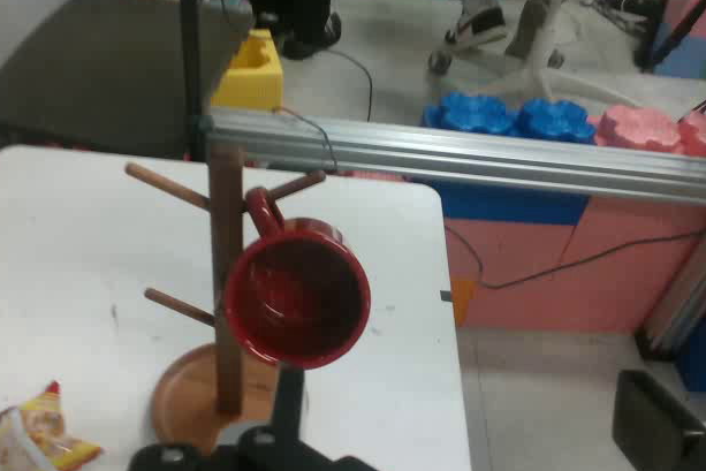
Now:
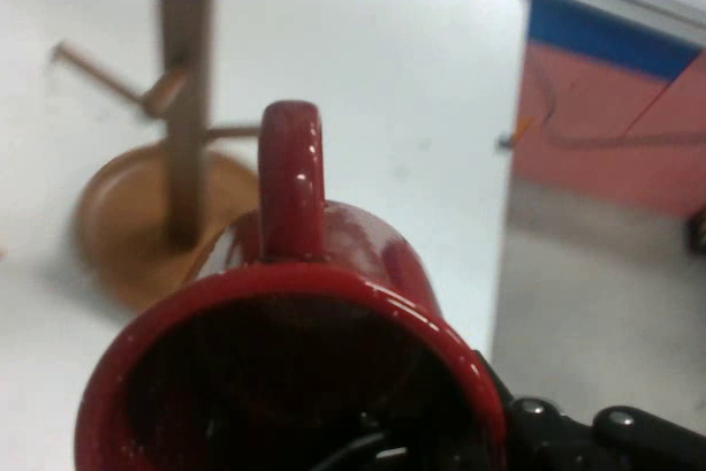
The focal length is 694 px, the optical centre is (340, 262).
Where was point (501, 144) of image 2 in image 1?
[443, 298]
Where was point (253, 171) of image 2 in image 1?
[269, 353]
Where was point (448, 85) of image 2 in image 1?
[396, 264]
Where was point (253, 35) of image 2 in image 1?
hidden
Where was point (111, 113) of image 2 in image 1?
[159, 335]
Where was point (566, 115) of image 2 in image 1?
[503, 268]
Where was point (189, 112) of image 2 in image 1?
[229, 315]
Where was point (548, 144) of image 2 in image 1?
[497, 294]
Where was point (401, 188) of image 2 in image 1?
[378, 343]
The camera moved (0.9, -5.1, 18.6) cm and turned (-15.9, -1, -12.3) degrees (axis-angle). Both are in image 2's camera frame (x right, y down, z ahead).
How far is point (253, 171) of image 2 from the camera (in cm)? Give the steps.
Match in image 1: (269, 353)
Lens distortion: small
Without the rotation = (269, 353) rotated by (15.9, 1, 12.3) degrees = (284, 145)
Disparity in x = 284 - 253 = 31 px
Pixels from centre = 284 - 340 = -56 px
Depth = (focal length × move right - pixels from centre × move ahead) / disparity = (694 × 0.9 - (-56) × 18.6) / 31 = (624.6 - (-1041.6)) / 31 = 1666.2 / 31 = 53.7 cm
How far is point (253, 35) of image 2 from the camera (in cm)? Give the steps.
Match in image 1: hidden, so can't triangulate
Depth by eye ≈ 60.2 cm
